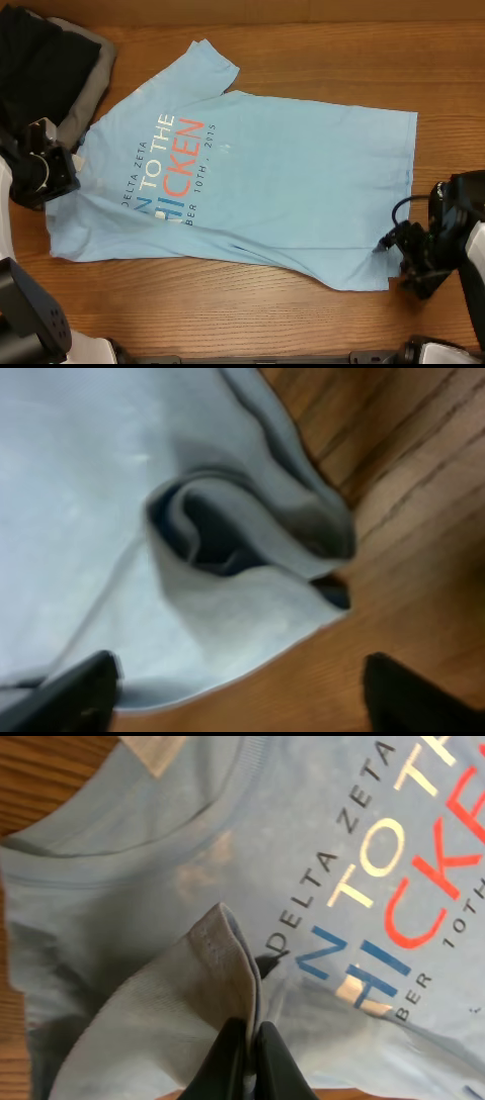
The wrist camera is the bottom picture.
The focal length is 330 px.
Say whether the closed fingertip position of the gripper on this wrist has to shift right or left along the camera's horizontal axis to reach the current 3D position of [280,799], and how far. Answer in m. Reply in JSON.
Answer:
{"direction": "right", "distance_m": 0.021}

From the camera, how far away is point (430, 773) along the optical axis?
0.215 m

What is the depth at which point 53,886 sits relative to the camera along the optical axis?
179mm

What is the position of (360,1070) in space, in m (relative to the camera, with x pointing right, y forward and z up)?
(0.095, 0.259, -0.122)

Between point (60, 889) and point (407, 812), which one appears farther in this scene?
point (407, 812)

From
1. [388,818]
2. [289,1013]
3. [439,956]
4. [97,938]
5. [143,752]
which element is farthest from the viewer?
[439,956]

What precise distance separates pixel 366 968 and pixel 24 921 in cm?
22.6

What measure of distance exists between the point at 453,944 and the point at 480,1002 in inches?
3.02

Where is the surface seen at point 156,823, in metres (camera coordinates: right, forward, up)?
(-0.047, 0.183, 0.052)

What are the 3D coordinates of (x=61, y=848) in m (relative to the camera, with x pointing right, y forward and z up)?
(-0.096, 0.175, 0.037)

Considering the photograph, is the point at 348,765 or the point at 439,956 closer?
the point at 348,765

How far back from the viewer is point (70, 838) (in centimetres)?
17.5

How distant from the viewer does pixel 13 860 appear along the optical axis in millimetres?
171

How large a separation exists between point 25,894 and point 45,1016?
0.073 meters

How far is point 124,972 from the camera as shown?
201 mm

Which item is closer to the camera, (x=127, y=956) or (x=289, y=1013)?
(x=127, y=956)

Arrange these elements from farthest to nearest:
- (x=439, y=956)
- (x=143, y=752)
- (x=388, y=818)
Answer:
(x=439, y=956) → (x=388, y=818) → (x=143, y=752)

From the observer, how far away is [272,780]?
0.628ft

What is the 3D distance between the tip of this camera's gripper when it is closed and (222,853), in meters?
0.126

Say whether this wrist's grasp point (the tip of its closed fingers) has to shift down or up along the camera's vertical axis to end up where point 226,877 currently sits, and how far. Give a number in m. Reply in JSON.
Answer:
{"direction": "up", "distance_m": 0.058}

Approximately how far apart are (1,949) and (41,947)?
0.020 m

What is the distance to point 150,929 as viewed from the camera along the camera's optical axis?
0.651 feet

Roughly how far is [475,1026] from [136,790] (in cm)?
34.7

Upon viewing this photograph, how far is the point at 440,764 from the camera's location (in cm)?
21.5

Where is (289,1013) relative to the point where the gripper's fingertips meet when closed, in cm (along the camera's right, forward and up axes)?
(3.2, 14.2, -3.5)

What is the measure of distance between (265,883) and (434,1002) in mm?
191

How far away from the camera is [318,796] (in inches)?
7.91
